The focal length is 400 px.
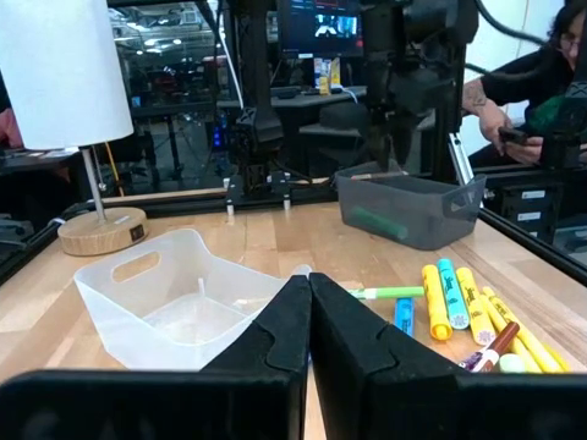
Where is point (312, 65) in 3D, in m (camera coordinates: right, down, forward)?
(0.068, -0.577, 1.484)

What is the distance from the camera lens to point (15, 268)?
0.551 metres

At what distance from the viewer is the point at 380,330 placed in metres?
0.072

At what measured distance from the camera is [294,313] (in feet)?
0.261

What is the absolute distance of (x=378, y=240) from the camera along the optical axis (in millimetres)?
599

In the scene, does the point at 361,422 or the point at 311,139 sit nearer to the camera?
the point at 361,422

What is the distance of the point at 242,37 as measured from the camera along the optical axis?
25.98 inches

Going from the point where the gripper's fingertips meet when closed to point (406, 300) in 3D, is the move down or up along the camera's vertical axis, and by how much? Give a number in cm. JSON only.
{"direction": "down", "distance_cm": 6.2}

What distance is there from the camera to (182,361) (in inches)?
11.35

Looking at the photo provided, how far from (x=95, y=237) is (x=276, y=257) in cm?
27.9

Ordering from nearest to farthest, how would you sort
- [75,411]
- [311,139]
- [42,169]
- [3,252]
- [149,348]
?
[75,411], [149,348], [3,252], [311,139], [42,169]

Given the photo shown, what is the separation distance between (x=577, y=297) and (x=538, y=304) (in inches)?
1.92

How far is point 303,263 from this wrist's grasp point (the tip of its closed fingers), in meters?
0.432

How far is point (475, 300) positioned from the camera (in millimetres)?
412

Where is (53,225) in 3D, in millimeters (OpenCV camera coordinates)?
(-427, 10, 676)

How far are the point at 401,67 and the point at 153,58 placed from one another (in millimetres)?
3273

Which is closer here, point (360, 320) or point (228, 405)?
point (228, 405)

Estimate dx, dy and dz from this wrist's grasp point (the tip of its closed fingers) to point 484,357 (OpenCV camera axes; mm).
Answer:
(149, 90, 213)

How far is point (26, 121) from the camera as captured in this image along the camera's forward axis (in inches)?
20.59

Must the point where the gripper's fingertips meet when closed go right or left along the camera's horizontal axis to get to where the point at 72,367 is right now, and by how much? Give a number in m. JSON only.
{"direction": "left", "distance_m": 0.212}

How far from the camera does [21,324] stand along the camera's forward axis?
0.425m

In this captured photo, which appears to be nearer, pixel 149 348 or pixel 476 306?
pixel 149 348

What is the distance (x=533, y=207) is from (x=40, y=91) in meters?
0.886

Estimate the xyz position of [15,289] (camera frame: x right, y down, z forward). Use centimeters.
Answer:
(-36.9, 9.2, 50.1)

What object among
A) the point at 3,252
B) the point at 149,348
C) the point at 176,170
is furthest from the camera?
the point at 176,170

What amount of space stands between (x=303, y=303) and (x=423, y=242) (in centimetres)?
50.1

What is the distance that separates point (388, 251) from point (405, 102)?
7.94 inches
